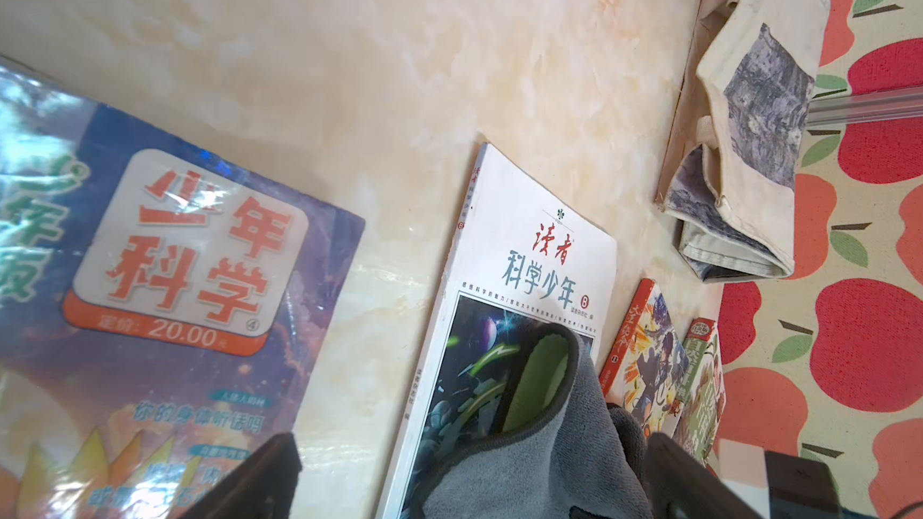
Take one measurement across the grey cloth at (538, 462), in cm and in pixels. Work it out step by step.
True size ~ 13.1 cm
Edges: (411, 515), (616, 430)
Apparent size = sqrt((616 - 411)**2 + (515 - 430)**2) = 222 px
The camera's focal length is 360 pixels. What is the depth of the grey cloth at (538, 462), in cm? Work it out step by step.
Distance from the camera = focal length * true size / apparent size = 360 * 13.1 / 222 = 21.2 cm
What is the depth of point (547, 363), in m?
0.244
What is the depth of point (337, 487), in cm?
17.2
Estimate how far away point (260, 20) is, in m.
0.135
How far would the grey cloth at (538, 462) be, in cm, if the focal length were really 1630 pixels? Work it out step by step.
Distance from the camera = focal length * true size / apparent size = 1630 * 13.1 / 222 = 96.2 cm
